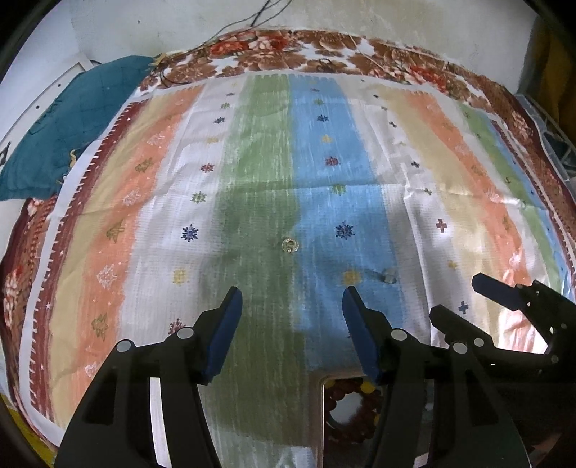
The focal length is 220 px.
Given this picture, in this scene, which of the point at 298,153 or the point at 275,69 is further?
the point at 275,69

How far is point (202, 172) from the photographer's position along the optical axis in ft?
0.983

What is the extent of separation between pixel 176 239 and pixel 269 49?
0.682 meters

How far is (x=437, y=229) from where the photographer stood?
252mm

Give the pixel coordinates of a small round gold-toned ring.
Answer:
(290, 245)

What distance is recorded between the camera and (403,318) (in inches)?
8.15

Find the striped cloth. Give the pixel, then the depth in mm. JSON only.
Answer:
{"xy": [252, 162], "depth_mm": 308}

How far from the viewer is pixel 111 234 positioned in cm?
24.6

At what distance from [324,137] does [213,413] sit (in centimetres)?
40.1

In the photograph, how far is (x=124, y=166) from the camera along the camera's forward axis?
0.315m

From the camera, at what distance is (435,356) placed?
0.063m

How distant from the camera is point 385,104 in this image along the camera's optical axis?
0.396 meters

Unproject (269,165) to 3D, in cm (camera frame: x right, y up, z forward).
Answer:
(-3.2, 10.3, 30.4)

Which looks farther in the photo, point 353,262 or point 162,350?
point 353,262

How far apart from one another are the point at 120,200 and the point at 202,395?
1.010 feet

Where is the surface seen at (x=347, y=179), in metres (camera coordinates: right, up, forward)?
(0.076, 0.080, 0.291)

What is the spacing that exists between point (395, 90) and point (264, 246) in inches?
21.59

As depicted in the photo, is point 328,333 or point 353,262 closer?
point 328,333

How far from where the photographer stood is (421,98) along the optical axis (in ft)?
1.444
